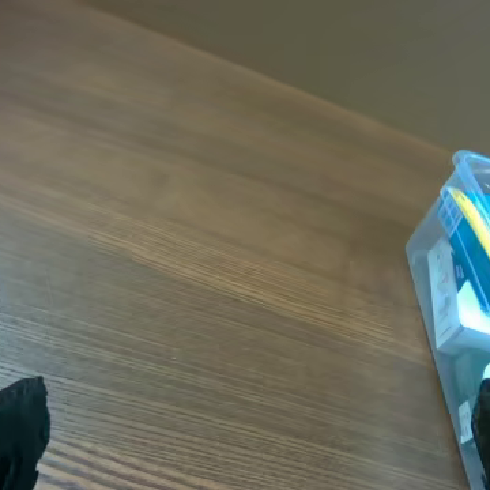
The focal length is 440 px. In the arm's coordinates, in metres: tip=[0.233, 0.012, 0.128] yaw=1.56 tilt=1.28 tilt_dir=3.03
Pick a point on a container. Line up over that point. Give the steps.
Container: pixel (428, 267)
Where the gripper would land: below the image
Offset right in the image ~ 0.185 m
Offset up in the image ~ 0.205 m
Image right, in the arm's axes = (cos(yaw), sin(yaw)) = (cos(1.56), sin(1.56)) = (0.011, 1.000)
Image up, in the arm's axes = (-sin(yaw), cos(yaw)) = (-1.000, 0.011)
Move = offset right * image right + offset up * image up = 0.185 * (0.011, 1.000) + 0.205 * (-1.000, 0.011) = (-0.203, 0.187) m
Goal = tip + move = (0.233, 0.012) + (-0.203, 0.187) = (0.030, 0.199) m
Length of the move = sqrt((-0.203)**2 + 0.187**2) = 0.276 m
Lined up before moving (within 0.02 m)? 0.276 >= 0.02, so no
